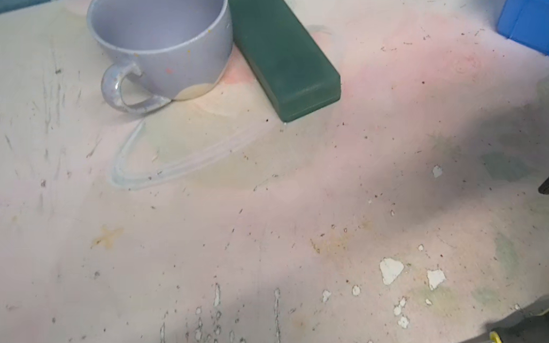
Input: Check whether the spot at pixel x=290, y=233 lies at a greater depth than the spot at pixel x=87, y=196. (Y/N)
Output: N
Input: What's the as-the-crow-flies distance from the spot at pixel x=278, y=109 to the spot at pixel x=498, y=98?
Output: roughly 22.9 centimetres
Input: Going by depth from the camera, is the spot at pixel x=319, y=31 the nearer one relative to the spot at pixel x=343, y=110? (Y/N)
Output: N
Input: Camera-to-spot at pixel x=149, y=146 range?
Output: roughly 36.4 centimetres
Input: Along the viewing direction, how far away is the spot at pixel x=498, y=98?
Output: roughly 33.6 centimetres
